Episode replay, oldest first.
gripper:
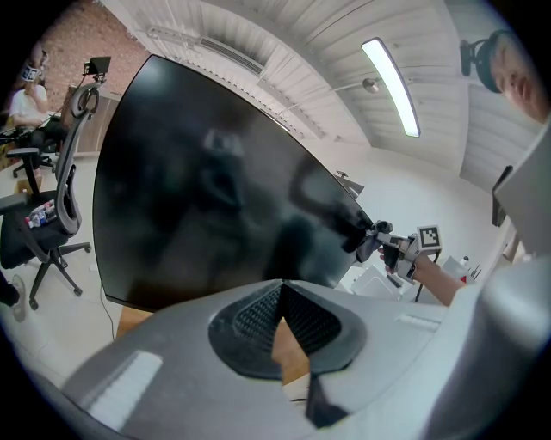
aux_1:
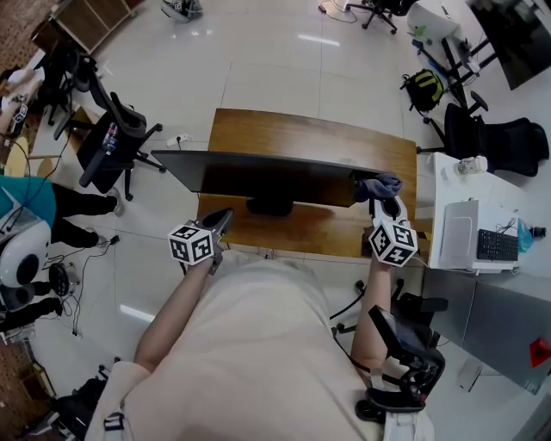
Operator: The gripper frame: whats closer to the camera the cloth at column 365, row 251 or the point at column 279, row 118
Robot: the cloth at column 365, row 251
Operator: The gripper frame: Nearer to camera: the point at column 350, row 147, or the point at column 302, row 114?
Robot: the point at column 350, row 147
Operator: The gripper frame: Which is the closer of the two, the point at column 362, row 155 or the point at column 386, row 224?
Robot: the point at column 386, row 224
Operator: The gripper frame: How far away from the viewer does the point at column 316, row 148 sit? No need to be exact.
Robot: about 3.5 m
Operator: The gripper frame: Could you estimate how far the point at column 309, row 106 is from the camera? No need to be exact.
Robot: about 2.4 m
